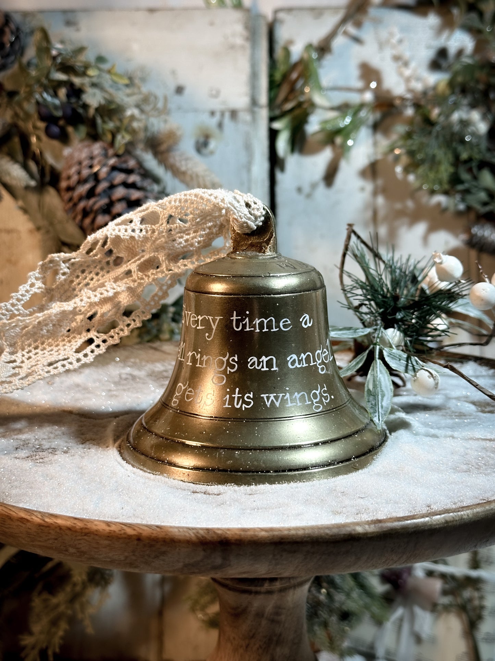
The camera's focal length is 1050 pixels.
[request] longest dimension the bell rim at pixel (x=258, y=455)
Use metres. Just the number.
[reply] 0.107
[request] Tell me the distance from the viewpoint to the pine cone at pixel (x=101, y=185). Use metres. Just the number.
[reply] 0.713
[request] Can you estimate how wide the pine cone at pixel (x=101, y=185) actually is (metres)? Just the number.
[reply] 0.057
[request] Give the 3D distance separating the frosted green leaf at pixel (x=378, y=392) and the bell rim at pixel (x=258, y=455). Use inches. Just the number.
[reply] 3.0
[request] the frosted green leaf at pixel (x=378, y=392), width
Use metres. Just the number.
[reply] 0.013
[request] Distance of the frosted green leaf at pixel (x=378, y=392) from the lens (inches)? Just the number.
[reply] 19.2
